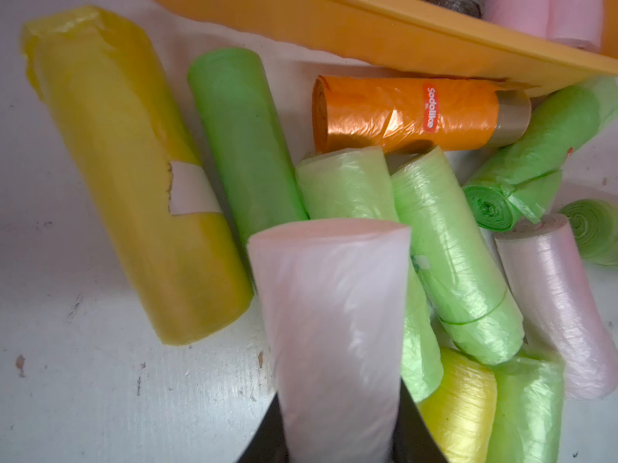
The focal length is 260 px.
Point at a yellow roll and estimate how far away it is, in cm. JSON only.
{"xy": [96, 76], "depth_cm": 10.7}
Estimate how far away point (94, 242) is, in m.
0.144
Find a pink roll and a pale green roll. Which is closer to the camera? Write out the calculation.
Pink roll: at (539, 253), depth ~ 18.7 cm
Pale green roll: at (459, 272), depth ~ 15.9 cm
Depths: 15.9 < 18.7
Closer: pale green roll
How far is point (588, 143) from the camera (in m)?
0.254
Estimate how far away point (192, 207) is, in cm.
12.1
